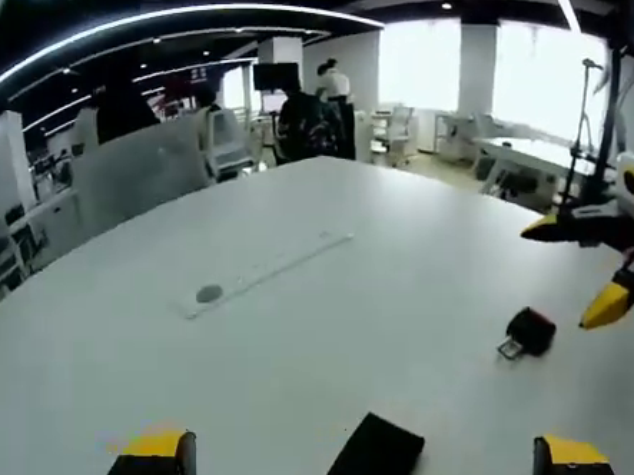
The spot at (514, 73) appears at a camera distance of 3.3m.
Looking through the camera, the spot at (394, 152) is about 4.4m away.
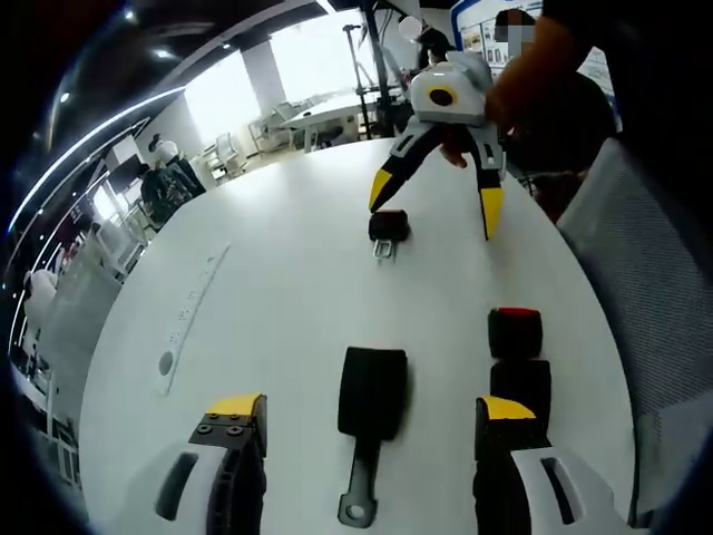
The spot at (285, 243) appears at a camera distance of 0.4m.
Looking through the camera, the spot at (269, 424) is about 0.2m away.
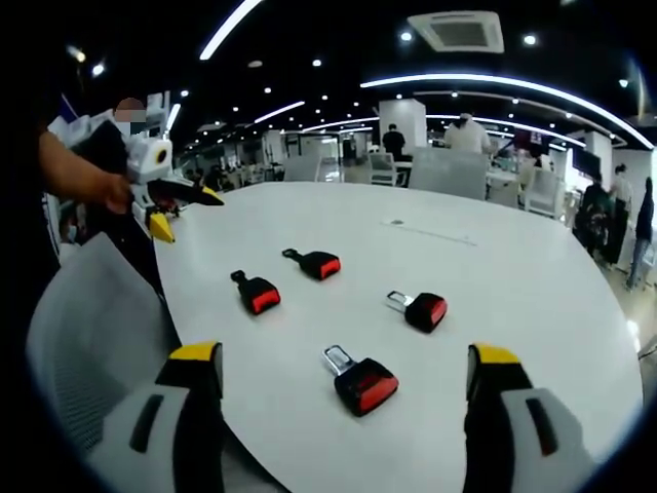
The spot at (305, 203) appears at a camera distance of 0.9m.
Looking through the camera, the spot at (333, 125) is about 5.9m away.
